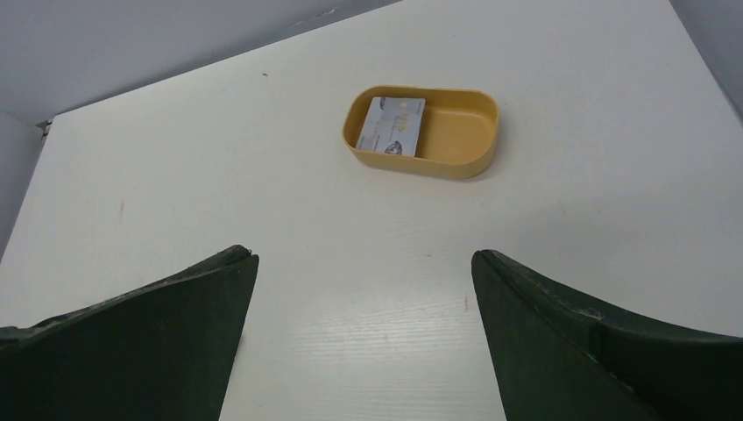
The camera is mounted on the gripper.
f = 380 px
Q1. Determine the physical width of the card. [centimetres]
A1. about 7.4 cm

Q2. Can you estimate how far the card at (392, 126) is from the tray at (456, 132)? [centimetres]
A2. about 7.9 cm

